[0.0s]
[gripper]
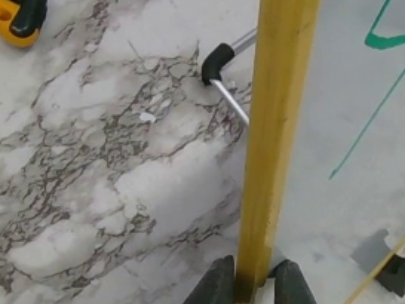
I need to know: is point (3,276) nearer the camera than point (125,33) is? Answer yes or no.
yes
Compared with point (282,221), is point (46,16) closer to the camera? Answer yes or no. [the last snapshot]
no
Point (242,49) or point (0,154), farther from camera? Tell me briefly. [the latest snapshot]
Point (242,49) is farther.
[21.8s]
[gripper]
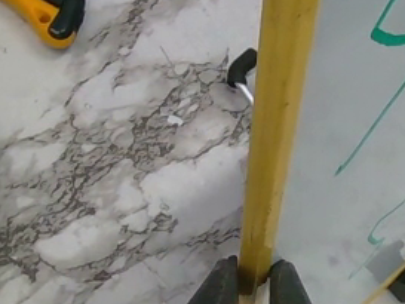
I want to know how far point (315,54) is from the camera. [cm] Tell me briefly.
I'd estimate 8.9 cm.
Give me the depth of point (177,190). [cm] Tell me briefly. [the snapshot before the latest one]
I'd estimate 31.0 cm.
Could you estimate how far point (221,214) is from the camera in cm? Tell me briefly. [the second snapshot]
I'd say 31.5 cm.
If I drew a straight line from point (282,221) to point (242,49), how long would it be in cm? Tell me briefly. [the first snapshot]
24.4 cm or so.
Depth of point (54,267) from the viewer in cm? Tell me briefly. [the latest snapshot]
28.5 cm, roughly.
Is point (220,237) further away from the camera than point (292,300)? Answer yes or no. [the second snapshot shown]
yes
